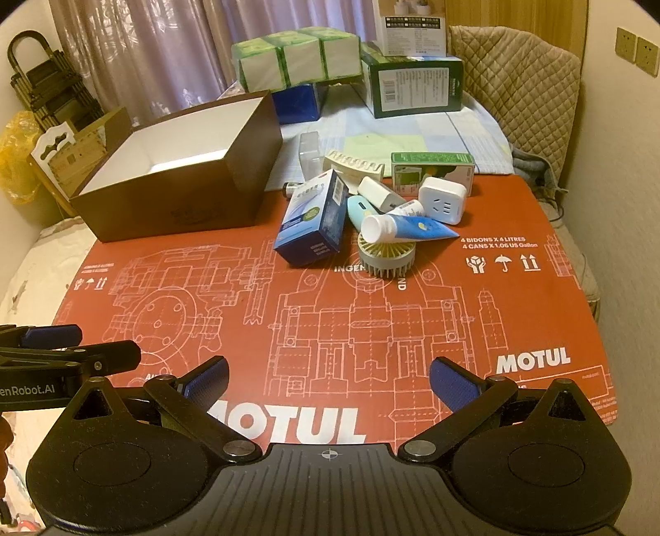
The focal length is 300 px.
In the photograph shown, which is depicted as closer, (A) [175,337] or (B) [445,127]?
(A) [175,337]

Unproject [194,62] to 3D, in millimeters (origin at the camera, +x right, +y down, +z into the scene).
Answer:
(-748, -1235, 1254)

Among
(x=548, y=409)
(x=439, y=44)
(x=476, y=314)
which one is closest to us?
(x=548, y=409)

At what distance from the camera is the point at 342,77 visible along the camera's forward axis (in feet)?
1.772

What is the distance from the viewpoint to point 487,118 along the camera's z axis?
1.747ft

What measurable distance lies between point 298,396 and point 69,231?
1.493 metres

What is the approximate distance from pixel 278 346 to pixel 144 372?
0.169m

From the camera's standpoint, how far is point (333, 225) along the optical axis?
1.109 feet

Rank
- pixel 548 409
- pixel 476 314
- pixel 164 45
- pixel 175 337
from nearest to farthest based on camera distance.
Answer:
pixel 548 409 → pixel 476 314 → pixel 175 337 → pixel 164 45

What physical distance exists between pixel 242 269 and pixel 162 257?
151mm

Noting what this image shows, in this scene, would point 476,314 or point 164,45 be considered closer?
point 476,314

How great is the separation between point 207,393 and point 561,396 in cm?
12.0

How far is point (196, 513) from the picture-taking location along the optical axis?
3.7 cm

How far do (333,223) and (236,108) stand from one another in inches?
14.11

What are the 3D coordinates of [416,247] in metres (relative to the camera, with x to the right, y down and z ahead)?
(0.104, -0.046, 0.358)

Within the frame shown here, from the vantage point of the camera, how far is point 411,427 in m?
0.240

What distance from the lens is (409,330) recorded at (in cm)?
29.6

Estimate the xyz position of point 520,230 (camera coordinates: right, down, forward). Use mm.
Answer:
(255, -74, 351)

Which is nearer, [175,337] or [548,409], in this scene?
[548,409]

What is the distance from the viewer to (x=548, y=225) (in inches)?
13.70

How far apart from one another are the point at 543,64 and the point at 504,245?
67.3 cm

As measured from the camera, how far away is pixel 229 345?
1.032ft

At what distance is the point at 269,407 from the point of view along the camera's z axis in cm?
26.9
